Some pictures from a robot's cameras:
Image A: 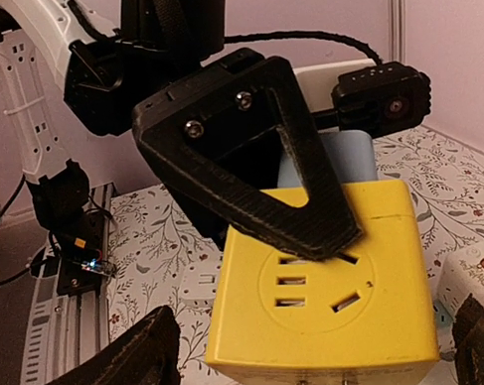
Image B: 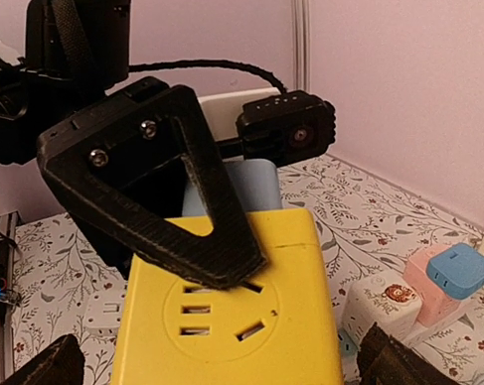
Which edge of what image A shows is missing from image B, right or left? left
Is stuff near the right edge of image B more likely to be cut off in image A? yes
